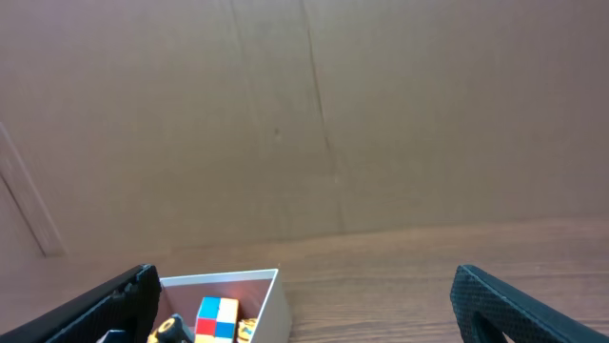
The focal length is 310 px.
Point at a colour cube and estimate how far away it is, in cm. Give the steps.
Location: (216, 315)
Edge pixels: (196, 319), (236, 322)
Size in pixels = √((236 − 196)² + (322 − 319)²) = 40 px
Real size ≈ 5.4 cm
Distance from the camera = focal length × real size ÷ size in pixels = 310 × 5.4 ÷ 40 = 41.9 cm
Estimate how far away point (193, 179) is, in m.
0.704
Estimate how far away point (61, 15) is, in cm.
65.0
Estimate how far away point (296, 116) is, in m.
0.611
